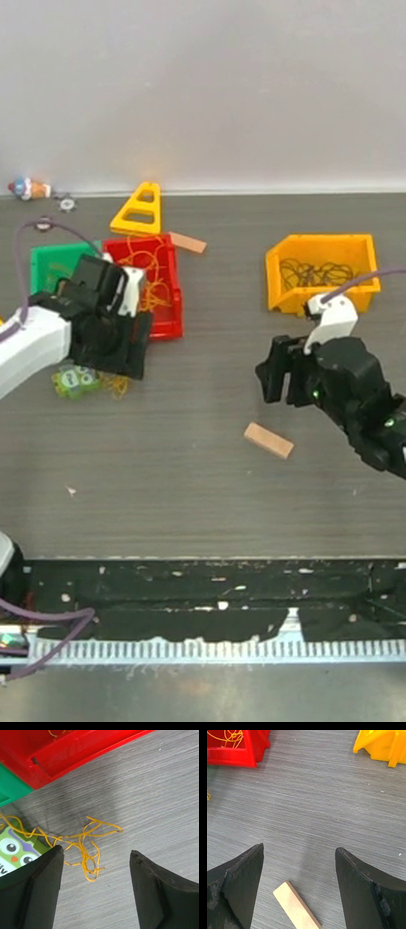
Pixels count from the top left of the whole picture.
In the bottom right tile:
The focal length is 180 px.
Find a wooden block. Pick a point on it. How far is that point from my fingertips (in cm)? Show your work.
Where the fingertips would meet: pixel (298, 850), depth ≈ 14.9 cm
Wooden block: pixel (297, 906), depth ≈ 23.4 cm
Forward = object depth − fingertip depth = 23.4 − 14.9 = 8.5 cm
Right of the fingertips ≈ -0.3 cm
Down from the fingertips ≈ 8.3 cm
Straight-line distance = √(forward² + right² + down²) = √(8.5² + (-0.3)² + 8.3²) = 11.9 cm
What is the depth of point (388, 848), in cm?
23.7
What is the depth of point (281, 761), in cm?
31.3
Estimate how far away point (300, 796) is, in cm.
28.8
